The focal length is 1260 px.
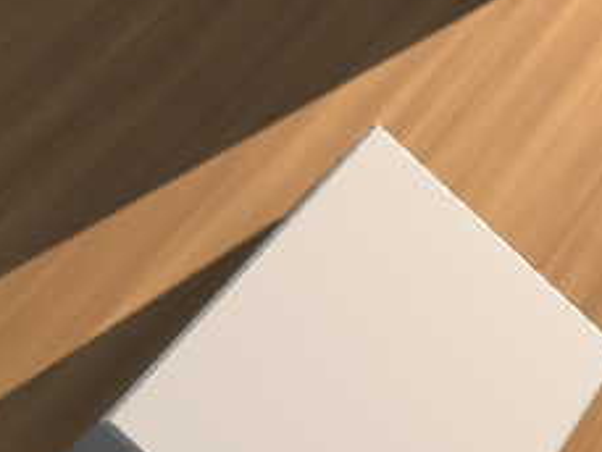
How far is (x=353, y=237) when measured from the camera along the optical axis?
187 millimetres

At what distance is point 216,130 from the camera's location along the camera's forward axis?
0.767ft

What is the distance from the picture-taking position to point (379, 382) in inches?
7.11

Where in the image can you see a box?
[345,419]

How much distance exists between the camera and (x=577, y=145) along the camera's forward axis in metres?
0.261
